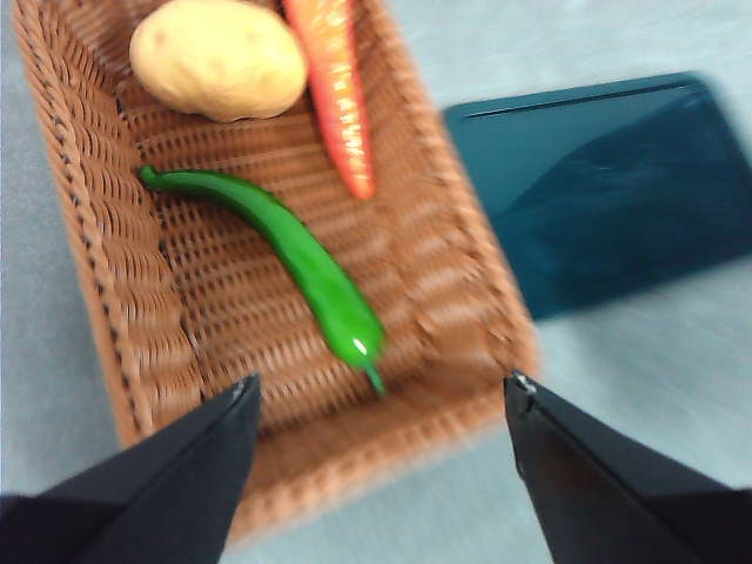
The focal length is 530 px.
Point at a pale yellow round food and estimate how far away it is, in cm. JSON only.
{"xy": [217, 56], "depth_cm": 28.2}
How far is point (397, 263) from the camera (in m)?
0.326
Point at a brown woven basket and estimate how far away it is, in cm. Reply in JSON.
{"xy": [471, 341], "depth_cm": 29.2}
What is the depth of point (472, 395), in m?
0.268
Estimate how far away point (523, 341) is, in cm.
27.6
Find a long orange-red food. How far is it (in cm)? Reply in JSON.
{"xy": [336, 87], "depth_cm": 31.2}
